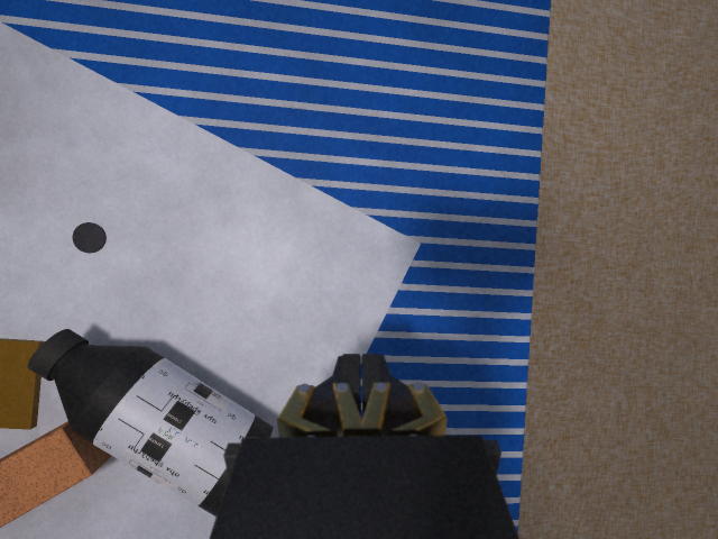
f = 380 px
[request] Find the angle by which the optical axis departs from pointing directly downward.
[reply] 7°
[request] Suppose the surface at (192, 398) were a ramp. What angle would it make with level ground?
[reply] 63°
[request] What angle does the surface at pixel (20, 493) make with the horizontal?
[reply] 0°
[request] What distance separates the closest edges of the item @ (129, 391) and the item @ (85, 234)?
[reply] 2.2 in
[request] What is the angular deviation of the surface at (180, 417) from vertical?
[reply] 53°
